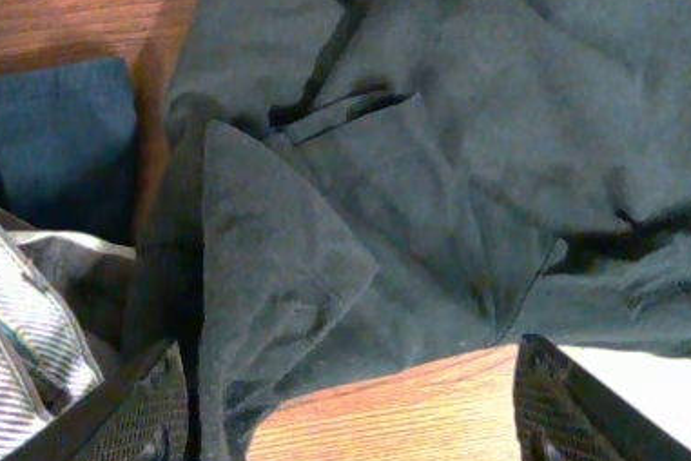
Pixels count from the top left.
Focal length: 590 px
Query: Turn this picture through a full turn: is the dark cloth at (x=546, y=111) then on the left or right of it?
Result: Right.
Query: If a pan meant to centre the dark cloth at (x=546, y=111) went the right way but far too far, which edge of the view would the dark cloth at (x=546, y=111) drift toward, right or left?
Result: Left.
